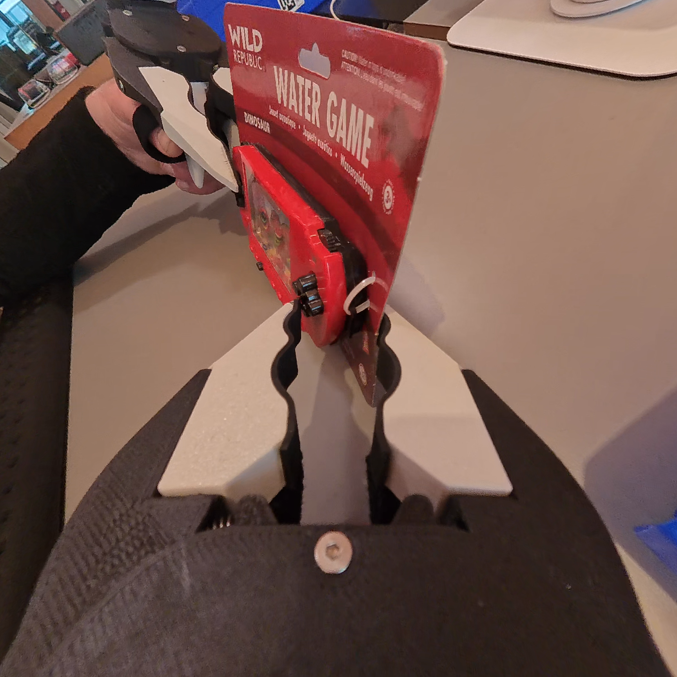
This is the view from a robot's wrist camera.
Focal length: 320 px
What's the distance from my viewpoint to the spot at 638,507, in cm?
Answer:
around 11.8 cm
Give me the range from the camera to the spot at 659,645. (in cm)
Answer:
around 10.2 cm
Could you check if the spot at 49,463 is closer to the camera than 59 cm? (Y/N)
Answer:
Y
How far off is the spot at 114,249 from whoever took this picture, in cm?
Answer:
around 40.8 cm
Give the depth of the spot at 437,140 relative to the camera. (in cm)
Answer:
around 25.4 cm
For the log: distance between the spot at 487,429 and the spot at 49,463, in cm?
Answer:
around 32.4 cm
